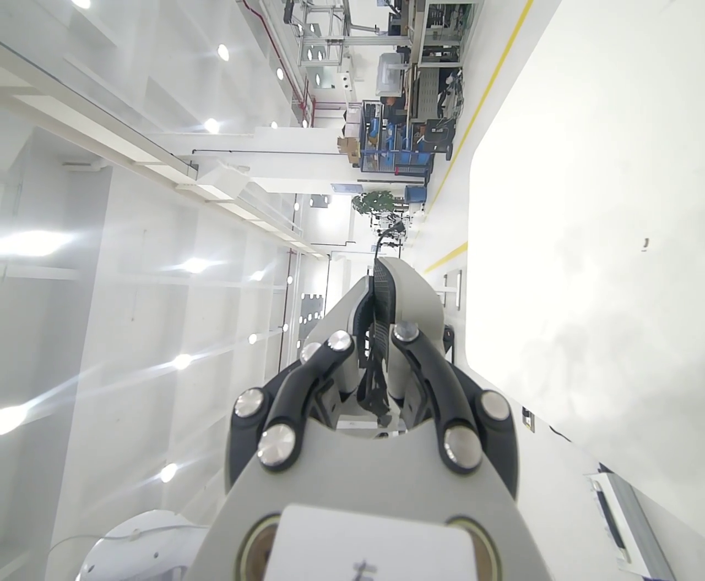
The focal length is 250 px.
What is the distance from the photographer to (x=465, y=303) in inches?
109.68

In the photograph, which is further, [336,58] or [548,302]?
[336,58]

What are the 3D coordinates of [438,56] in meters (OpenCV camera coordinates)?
(0.953, -3.165, 3.605)

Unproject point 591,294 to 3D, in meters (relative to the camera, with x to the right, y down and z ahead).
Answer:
(0.233, 0.025, 0.263)

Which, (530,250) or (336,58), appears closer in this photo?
(530,250)

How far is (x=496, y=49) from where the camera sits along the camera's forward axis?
228.7cm

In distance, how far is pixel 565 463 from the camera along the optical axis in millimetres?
1154

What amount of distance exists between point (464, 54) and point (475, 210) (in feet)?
13.130

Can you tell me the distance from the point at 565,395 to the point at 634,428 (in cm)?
8.0

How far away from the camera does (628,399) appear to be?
215mm

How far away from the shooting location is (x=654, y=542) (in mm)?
756

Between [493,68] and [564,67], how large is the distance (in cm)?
275.5

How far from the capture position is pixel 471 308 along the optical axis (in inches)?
24.56

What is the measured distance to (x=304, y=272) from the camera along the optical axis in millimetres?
8510

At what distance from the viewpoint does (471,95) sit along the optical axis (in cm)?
296.6

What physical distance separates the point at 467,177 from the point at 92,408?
636.6cm

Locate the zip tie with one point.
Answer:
(379,245)

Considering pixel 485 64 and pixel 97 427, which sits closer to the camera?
pixel 485 64
